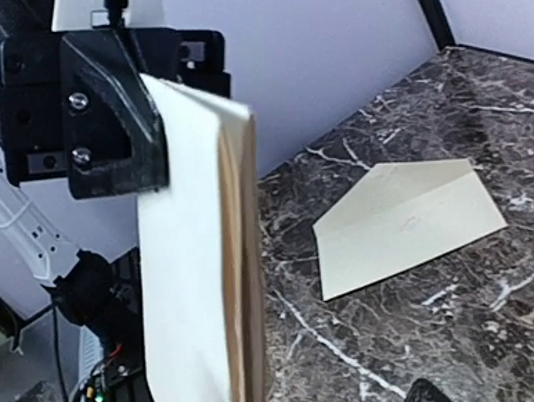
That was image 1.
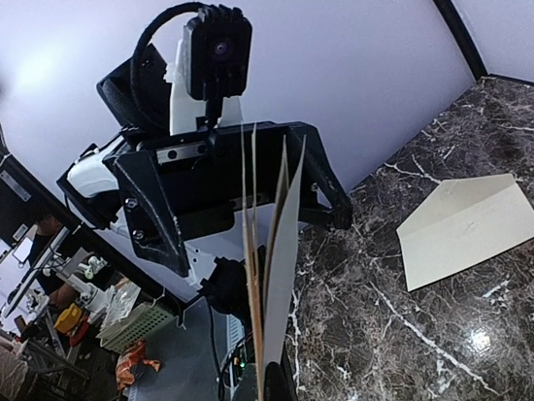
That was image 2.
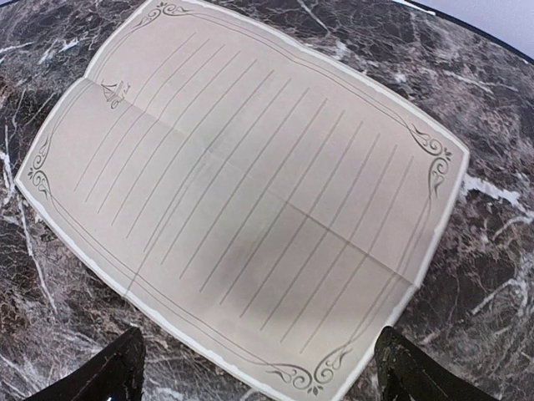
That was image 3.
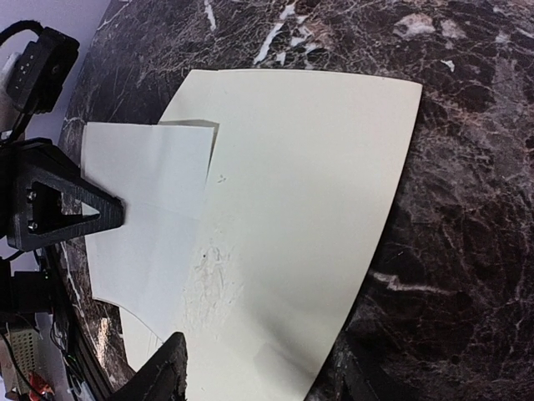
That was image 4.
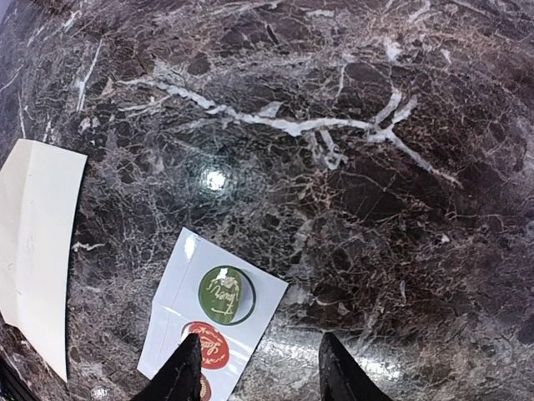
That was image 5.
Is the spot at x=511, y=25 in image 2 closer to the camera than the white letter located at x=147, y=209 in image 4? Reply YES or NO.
NO
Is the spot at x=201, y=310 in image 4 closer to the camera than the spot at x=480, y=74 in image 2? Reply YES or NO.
YES
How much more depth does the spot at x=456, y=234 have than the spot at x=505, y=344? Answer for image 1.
About 12.4 cm
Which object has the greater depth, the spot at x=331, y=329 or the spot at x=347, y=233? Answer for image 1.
The spot at x=347, y=233
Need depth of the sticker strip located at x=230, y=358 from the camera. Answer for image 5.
About 14.4 cm
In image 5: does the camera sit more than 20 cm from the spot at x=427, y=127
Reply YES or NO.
NO
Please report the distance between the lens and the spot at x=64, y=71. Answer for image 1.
About 16.1 cm
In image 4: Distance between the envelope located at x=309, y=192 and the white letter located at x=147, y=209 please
About 10.5 cm
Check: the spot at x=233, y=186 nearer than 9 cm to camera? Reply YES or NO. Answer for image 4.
NO
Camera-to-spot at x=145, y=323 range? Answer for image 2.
About 83.4 cm
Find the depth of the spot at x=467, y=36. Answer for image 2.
About 63.9 cm
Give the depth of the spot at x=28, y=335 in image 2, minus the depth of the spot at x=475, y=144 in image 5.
251.2 cm
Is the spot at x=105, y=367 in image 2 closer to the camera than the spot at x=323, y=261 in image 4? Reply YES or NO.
NO
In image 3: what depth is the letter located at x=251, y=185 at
About 14.6 cm
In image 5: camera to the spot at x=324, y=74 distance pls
About 13.8 cm
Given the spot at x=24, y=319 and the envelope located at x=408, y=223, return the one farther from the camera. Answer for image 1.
The spot at x=24, y=319
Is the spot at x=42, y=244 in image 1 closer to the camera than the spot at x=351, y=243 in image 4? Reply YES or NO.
NO
